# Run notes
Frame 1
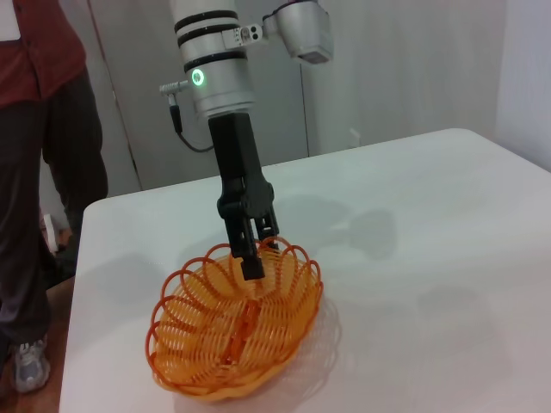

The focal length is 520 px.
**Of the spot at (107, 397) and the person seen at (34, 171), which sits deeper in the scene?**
The person seen at (34, 171)

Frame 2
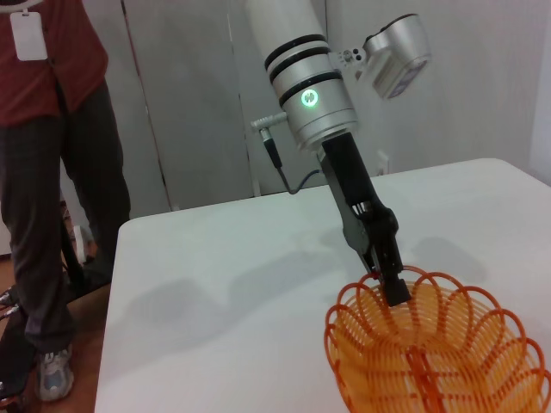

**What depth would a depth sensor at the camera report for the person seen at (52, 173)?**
Approx. 130.8 cm

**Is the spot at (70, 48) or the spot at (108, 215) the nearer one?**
The spot at (70, 48)

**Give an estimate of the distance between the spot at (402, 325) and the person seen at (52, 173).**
Approx. 112.1 cm

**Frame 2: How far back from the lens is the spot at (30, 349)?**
Approx. 157.3 cm

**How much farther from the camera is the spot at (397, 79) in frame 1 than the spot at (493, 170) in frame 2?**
42.0 cm

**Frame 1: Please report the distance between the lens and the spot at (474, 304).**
Approx. 48.6 cm

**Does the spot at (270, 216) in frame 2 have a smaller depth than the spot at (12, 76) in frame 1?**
Yes

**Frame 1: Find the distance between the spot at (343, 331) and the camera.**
Approx. 46.6 cm

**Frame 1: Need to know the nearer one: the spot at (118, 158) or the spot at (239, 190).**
The spot at (239, 190)

